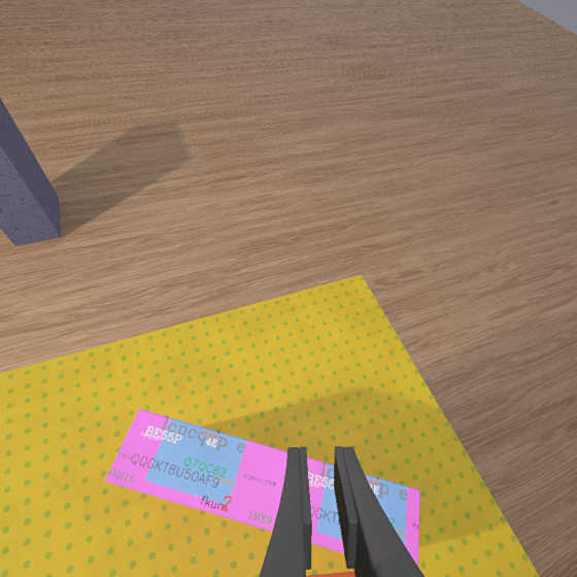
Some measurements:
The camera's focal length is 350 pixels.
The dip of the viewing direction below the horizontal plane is 56 degrees.
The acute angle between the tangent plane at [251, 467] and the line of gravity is 90 degrees.
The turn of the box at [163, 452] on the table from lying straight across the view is 14 degrees.
